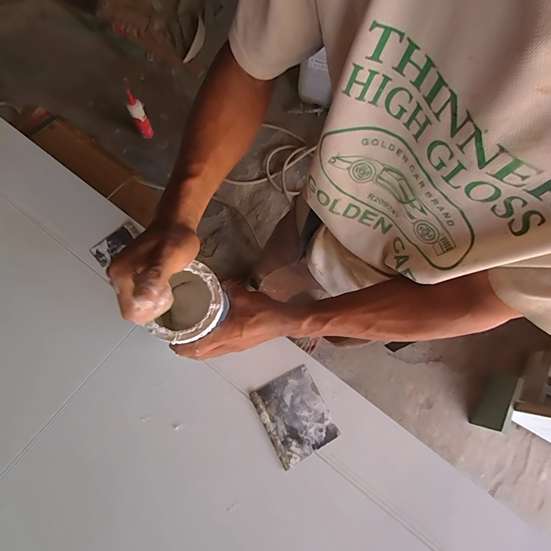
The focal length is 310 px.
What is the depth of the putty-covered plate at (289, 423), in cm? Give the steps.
Opposite edges: (273, 379), (311, 455)
Real span ≈ 13.3 cm
Span in pixels = √((311 - 273)² + (455 - 379)²) = 85 px
Depth = focal length · real span / span in pixels = 310 · 13.3 / 85 = 48.5 cm
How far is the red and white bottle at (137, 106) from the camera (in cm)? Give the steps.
Opposite edges: (123, 79), (152, 136)
Real span ≈ 30.0 cm
Span in pixels = √((152 - 123)² + (136 - 79)²) = 64 px
Depth = focal length · real span / span in pixels = 310 · 30.0 / 64 = 145.3 cm
